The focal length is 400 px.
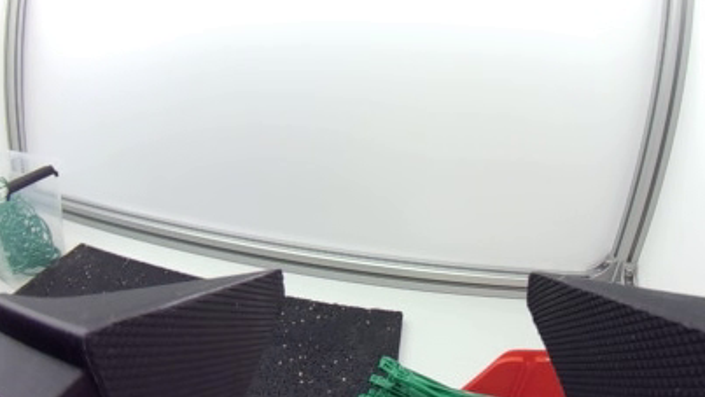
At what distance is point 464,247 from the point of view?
25.11 inches

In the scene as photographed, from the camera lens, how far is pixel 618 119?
51.4cm

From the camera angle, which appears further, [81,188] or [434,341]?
[81,188]

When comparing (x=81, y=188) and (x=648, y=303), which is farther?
(x=81, y=188)

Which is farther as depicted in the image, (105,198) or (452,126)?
(105,198)

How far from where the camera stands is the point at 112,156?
0.71m

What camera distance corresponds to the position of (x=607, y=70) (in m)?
0.49

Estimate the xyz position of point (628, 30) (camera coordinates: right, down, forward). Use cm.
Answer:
(41.7, -25.8, 46.1)

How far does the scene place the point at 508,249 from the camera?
0.62 m

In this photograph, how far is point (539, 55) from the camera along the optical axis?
1.677 ft

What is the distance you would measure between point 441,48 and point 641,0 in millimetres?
339

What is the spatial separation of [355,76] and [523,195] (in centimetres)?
32.2

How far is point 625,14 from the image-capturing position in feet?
1.49

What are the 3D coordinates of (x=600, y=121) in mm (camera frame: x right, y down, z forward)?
(382, -118, 523)

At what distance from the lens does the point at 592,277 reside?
578mm

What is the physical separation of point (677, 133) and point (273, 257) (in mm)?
684

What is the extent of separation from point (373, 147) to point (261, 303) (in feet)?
1.73

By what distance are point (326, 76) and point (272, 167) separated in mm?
175

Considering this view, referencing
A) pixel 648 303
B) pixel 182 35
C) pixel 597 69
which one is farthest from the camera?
pixel 182 35

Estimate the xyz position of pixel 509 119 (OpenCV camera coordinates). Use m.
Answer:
(0.234, -0.118, 0.554)

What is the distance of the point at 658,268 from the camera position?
0.47 metres

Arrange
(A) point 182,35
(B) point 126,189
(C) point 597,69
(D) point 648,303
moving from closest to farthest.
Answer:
(D) point 648,303, (C) point 597,69, (A) point 182,35, (B) point 126,189

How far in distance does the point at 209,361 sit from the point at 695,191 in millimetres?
596
